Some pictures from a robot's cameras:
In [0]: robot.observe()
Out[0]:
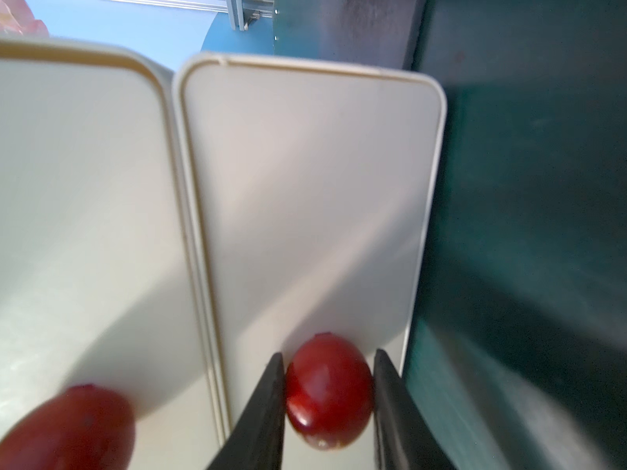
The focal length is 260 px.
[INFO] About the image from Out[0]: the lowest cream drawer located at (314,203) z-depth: 75 mm
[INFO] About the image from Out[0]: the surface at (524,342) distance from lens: 61 mm
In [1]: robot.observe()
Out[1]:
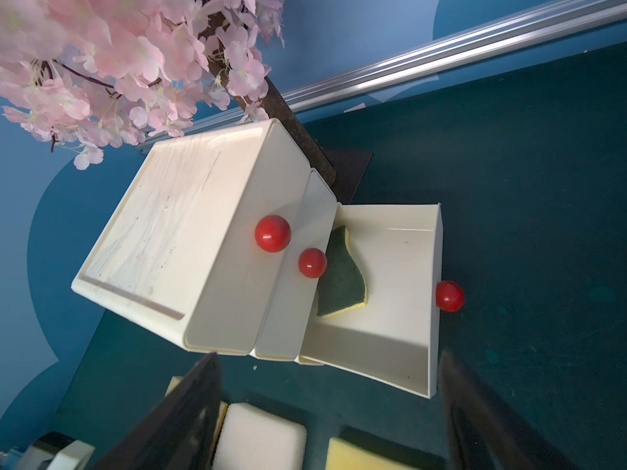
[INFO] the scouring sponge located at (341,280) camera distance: 360 mm
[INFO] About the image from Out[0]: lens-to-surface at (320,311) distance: 88 mm
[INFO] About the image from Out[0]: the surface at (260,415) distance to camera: 70 mm
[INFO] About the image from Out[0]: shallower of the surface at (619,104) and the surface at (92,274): the surface at (619,104)
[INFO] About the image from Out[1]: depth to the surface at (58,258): 631 mm
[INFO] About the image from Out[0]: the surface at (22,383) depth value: 78 mm
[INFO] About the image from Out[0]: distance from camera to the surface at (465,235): 76 mm
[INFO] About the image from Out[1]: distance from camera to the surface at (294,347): 287 mm
